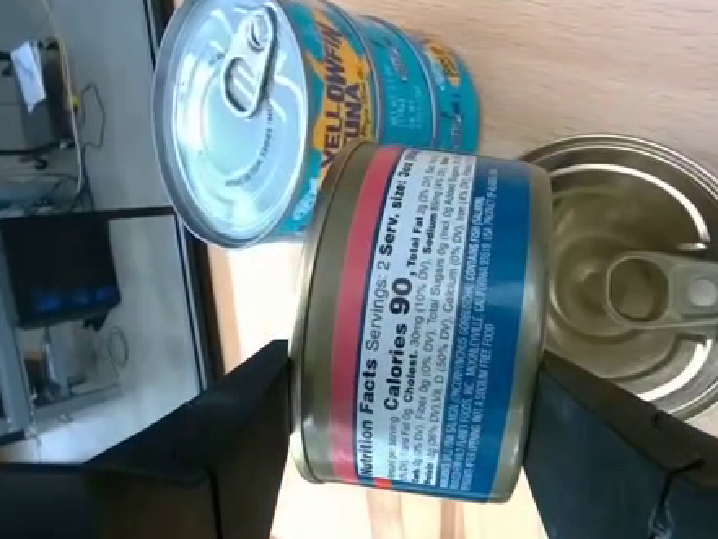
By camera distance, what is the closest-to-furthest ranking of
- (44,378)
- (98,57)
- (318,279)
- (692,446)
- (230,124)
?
(692,446), (318,279), (230,124), (98,57), (44,378)

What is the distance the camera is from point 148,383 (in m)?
2.865

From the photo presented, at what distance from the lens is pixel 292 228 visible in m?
0.164

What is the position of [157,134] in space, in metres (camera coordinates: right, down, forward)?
(-0.077, -0.051, 0.198)

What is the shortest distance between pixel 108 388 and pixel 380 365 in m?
3.600

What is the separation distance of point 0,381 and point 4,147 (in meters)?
1.520

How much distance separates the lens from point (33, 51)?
293.1cm

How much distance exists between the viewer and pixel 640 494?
61mm

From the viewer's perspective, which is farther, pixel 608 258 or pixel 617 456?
pixel 608 258

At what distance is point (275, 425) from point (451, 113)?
0.146 m

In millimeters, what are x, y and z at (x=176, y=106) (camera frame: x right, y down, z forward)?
(-66, -59, 189)

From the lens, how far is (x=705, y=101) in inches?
6.33

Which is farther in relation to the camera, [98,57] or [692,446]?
[98,57]

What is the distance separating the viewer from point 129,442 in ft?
0.210

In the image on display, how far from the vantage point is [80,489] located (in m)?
0.034

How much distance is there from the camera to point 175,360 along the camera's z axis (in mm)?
2598

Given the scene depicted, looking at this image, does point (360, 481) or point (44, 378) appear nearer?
point (360, 481)

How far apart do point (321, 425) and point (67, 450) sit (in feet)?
13.943

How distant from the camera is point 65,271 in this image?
2816 mm

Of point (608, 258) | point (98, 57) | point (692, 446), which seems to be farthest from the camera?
point (98, 57)

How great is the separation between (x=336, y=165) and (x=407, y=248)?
26 millimetres

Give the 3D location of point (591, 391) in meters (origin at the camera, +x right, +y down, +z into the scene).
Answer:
(0.036, 0.019, 0.082)

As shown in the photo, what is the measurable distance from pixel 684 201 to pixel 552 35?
0.082 m
